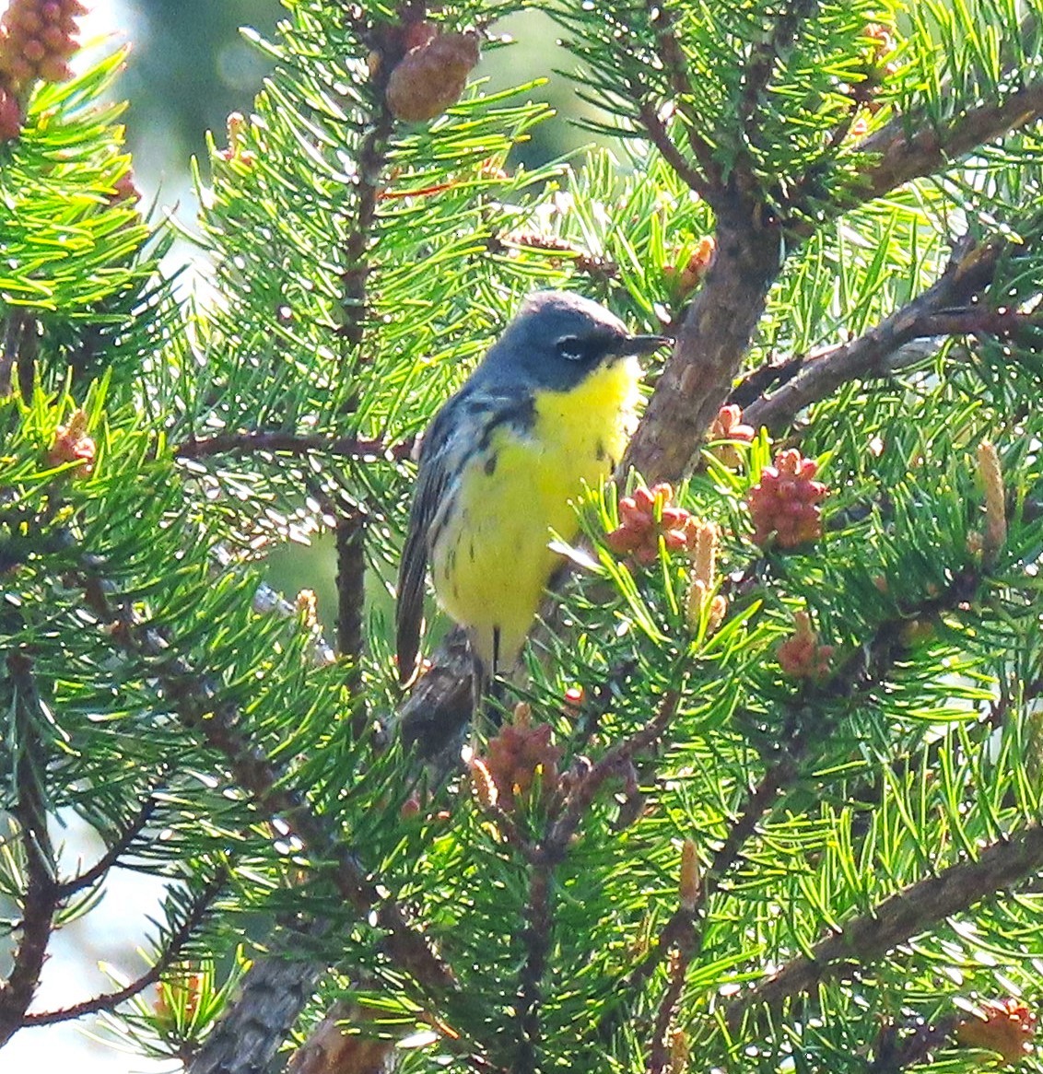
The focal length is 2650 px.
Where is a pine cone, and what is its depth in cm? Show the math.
Location: (432, 76)
Edges: (393, 115), (476, 33)
Size in the image = sqrt((476 - 393)^2 + (115 - 33)^2) = 117 px
Actual size: about 2.4 cm
Distance = focal length * actual size / size in the image = 2650 * 2.4 / 117 = 54.4 cm
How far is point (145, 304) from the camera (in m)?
0.590
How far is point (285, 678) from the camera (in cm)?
49.9
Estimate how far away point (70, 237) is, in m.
0.530
